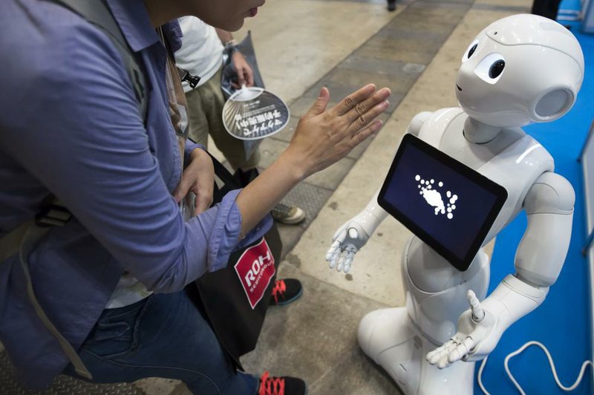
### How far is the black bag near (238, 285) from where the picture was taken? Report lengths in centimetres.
The black bag near (238, 285) sits about 96.4 cm away.

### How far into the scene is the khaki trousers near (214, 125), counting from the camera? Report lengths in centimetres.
Depth: 149.7 cm.

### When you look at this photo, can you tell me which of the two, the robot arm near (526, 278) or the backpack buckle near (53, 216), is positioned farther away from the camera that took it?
My answer is the robot arm.

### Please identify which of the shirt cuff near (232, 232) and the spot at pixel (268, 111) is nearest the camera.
The shirt cuff near (232, 232) is the nearer one.

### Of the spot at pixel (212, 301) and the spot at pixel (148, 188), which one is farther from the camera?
The spot at pixel (212, 301) is deeper.

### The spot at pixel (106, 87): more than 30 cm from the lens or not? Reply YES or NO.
YES

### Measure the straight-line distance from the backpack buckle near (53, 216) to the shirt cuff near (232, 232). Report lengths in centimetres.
Estimated: 23.2 cm.

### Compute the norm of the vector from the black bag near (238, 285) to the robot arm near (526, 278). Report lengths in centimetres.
About 51.8 cm.

